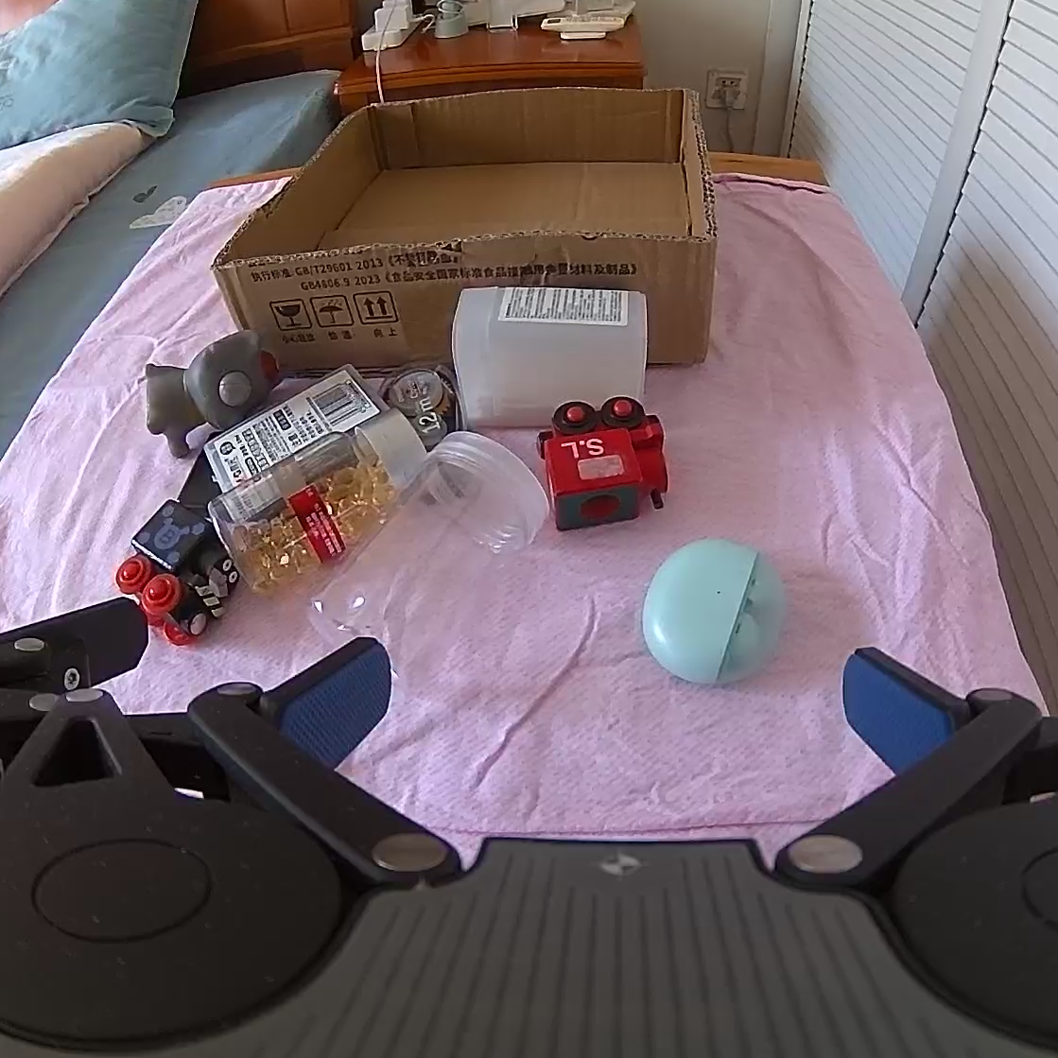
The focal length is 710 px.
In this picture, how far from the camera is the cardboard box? ~46.6 centimetres
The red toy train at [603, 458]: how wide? ~5.0 centimetres
